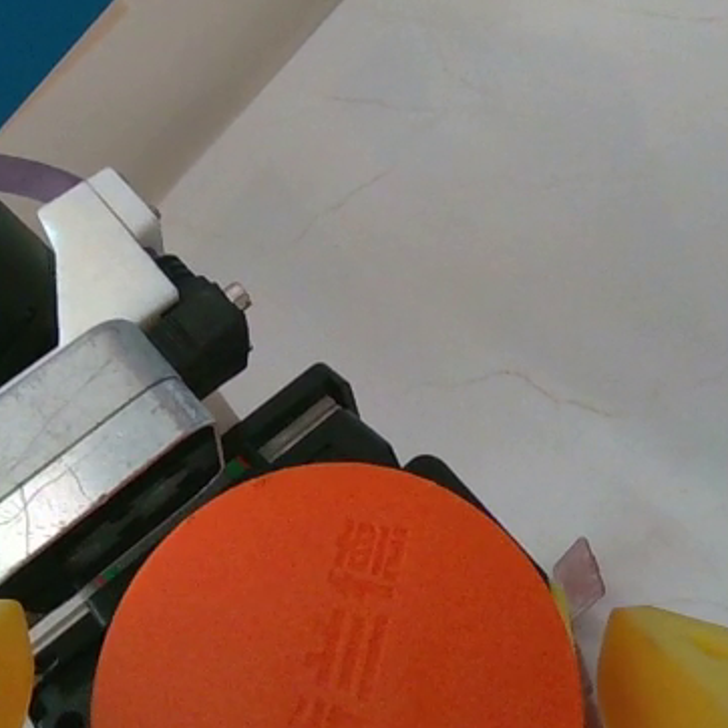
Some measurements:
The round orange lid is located 18 millimetres from the end effector's fingertips.
